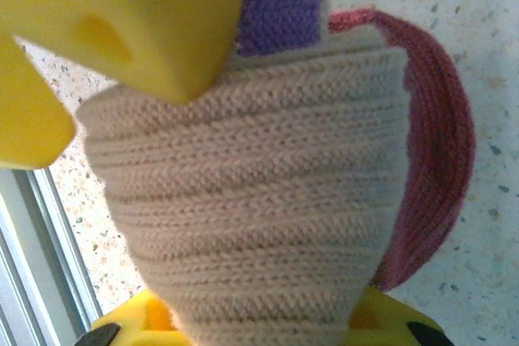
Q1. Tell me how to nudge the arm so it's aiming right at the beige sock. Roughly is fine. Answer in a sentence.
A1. The planar move that aligns the end effector with the beige sock is 0.00 metres left and 0.05 metres up.

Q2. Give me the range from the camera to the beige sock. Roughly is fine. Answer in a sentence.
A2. Measured from the camera, the beige sock is 0.04 metres away.

